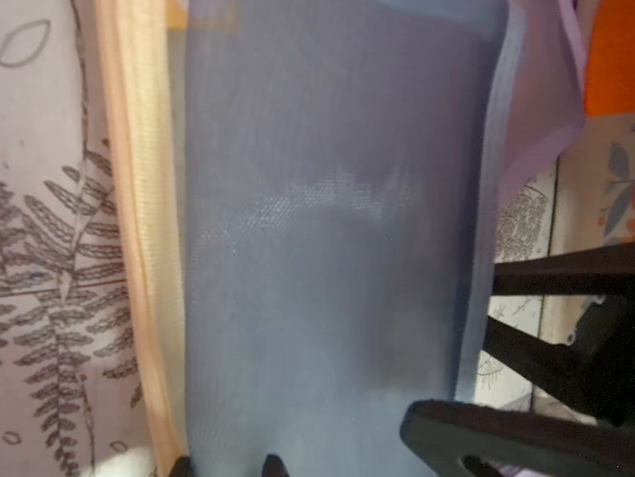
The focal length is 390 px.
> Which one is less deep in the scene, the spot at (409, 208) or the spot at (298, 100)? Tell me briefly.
The spot at (298, 100).
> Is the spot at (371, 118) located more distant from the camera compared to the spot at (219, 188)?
Yes.
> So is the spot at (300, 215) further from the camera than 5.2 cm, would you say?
Yes.
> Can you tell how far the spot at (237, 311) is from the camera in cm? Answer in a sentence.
It's about 10.0 cm away.
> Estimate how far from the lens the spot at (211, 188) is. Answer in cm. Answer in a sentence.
That's 9.0 cm.
